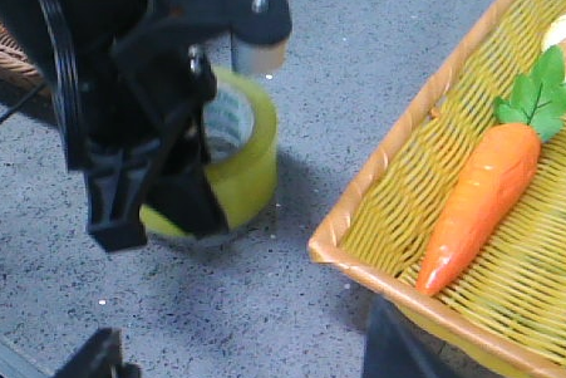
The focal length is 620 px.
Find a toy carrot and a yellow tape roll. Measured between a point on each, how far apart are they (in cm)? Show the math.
Toy carrot: at (498, 170), depth ≈ 37.2 cm
Yellow tape roll: at (240, 118), depth ≈ 37.1 cm
Difference across the image ≈ 15.8 cm
Depth difference = 37.2 - 37.1 = 0.1 cm
Distance = √(difference across the image² + depth difference²) = √(15.8² + 0.1²) = 15.8 cm
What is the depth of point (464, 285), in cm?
35.4
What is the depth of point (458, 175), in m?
0.399
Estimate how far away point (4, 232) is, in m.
0.408
